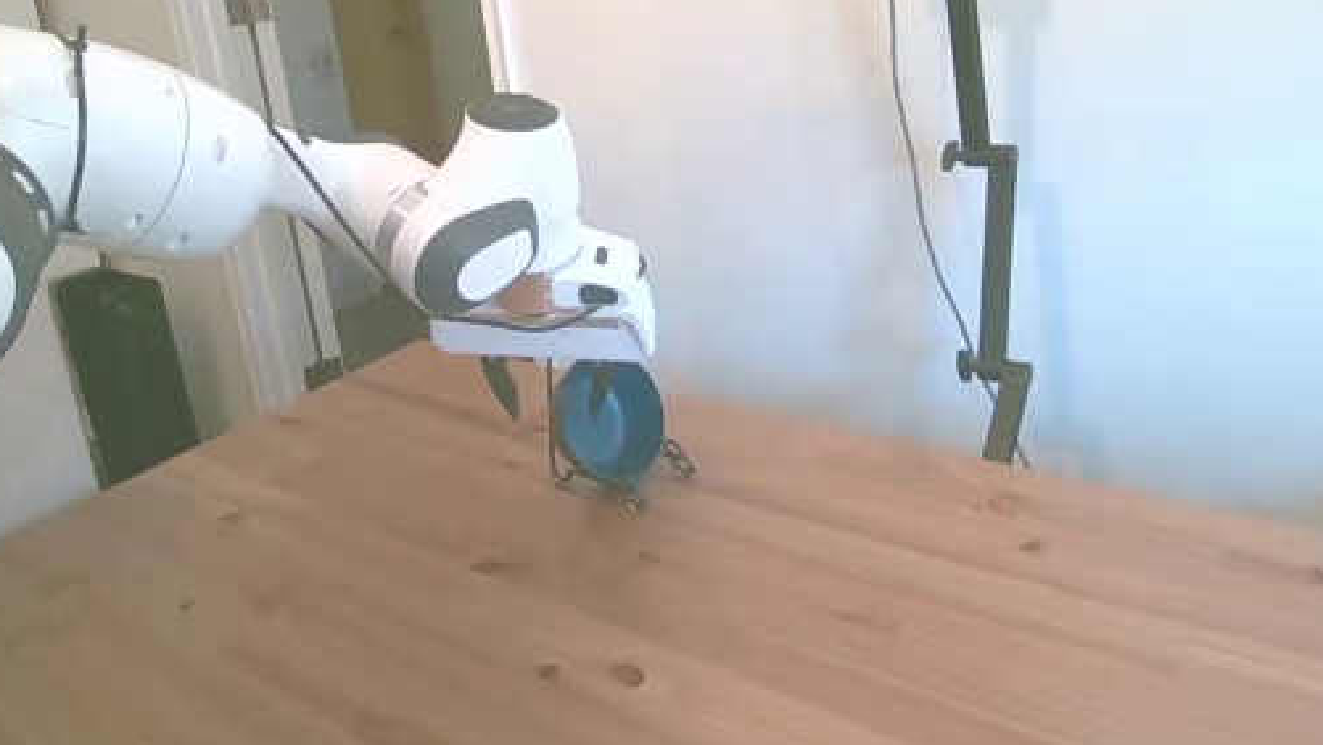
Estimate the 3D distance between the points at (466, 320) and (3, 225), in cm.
50.6
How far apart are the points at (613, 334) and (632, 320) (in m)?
0.029
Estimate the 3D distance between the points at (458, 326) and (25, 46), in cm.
47.8
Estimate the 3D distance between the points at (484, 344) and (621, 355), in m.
0.122
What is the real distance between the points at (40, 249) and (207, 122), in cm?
12.0
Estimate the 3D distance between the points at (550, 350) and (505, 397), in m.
0.089
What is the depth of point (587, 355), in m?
0.910
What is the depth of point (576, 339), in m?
0.900
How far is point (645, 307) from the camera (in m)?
0.872
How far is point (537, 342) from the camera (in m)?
0.909
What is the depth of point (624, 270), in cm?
85.6
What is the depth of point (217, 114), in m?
0.569
